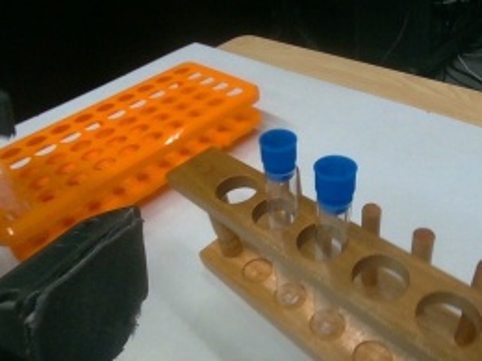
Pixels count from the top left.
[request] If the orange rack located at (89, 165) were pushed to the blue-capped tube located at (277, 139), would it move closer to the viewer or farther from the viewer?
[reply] closer
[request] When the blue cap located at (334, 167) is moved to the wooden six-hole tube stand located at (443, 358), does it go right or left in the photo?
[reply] right
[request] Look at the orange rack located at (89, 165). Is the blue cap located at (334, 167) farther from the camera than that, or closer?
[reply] closer
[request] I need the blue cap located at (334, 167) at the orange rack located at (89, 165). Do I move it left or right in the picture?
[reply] left
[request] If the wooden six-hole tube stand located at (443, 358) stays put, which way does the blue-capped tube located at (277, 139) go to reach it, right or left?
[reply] right
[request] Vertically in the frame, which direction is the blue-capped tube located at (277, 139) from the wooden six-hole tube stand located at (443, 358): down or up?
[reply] up
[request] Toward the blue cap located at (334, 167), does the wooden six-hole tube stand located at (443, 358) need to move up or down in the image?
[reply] up
